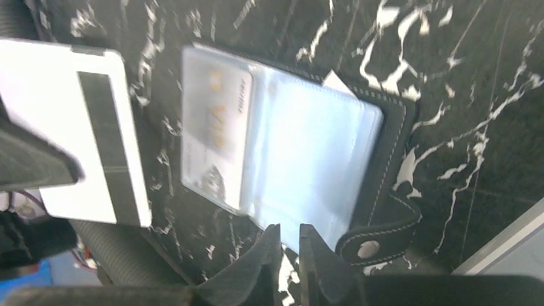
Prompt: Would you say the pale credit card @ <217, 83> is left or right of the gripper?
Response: left

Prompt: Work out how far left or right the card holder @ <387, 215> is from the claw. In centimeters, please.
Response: 4.7 centimeters to the right

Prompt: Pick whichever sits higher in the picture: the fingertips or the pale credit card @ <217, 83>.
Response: the pale credit card @ <217, 83>

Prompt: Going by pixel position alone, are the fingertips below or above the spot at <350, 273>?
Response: above

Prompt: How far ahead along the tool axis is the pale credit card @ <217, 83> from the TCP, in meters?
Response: 0.090 meters

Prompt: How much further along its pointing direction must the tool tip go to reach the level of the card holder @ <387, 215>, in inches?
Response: 0.4 inches

